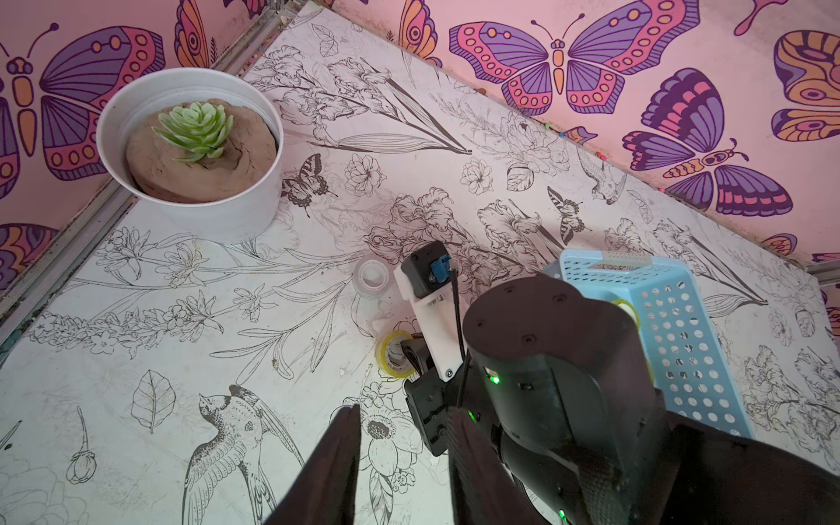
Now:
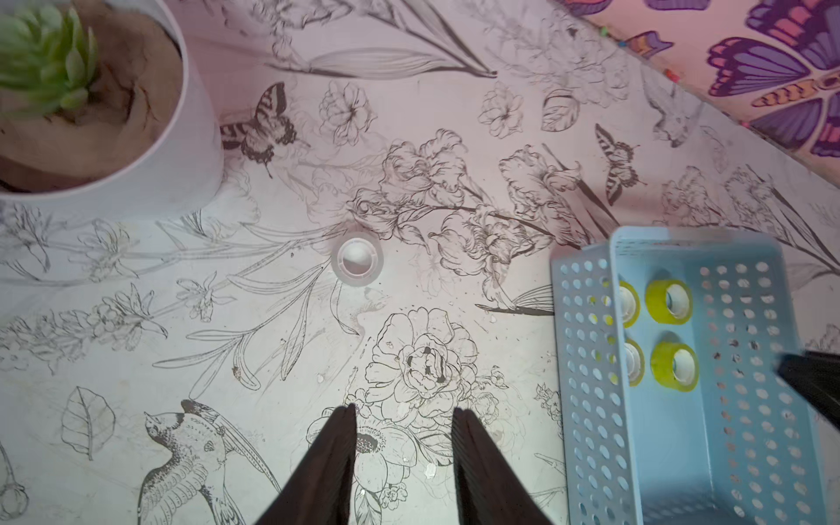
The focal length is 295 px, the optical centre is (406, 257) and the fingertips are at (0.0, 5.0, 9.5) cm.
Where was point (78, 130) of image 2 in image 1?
[208, 172]
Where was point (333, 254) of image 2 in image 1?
[354, 273]
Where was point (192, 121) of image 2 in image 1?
[278, 170]
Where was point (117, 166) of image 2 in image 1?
[228, 195]
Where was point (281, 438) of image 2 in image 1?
[309, 422]
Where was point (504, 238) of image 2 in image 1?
[485, 266]
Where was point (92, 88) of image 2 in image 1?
[223, 148]
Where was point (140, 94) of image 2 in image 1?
[246, 153]
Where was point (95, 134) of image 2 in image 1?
[217, 174]
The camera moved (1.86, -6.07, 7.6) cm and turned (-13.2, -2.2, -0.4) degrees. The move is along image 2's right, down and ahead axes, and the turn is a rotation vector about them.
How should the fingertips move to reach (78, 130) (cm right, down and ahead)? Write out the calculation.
Match in image 1: (208, 172)
Lens distortion: small
With the camera's turn undone = (208, 172) rotated by (13.2, 2.2, 0.4) degrees = (206, 94)
Shift in x = 206 - 78 = 128 px
Pixels from centre = 206 - 406 = -200 px
Depth = (focal length · move right - pixels from centre · move ahead) / shift = (295 · 1.86 - (-200) · 7.6) / 128 = (548.7 - (-1520)) / 128 = 2068.7 / 128 = 16.2 cm
Right of the camera ≈ -18.1 cm
Down from the camera ≈ -6.6 cm
Offset = (right, down, depth) - fingertips = (-18.1, -6.6, 16.2) - (0.0, 5.0, 9.5) = (-18.1, -11.6, 6.7) cm
Between the fingers? no
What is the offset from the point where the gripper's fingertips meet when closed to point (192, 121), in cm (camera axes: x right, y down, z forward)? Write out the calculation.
Match in image 1: (278, 170)
Lens distortion: small
With the camera's turn undone = (278, 170) rotated by (13.2, 2.2, 0.4) degrees = (280, 90)
Shift in x = 280 - 192 = 88 px
Pixels from centre = 280 - 406 = -126 px
Depth = (focal length · move right - pixels from centre · move ahead) / shift = (295 · 1.86 - (-126) · 7.6) / 88 = (548.7 - (-957.6)) / 88 = 1506.3 / 88 = 17.1 cm
Right of the camera ≈ -12.4 cm
Down from the camera ≈ -7.4 cm
Offset = (right, down, depth) - fingertips = (-12.4, -7.4, 17.1) - (0.0, 5.0, 9.5) = (-12.4, -12.4, 7.6) cm
Between the fingers? no
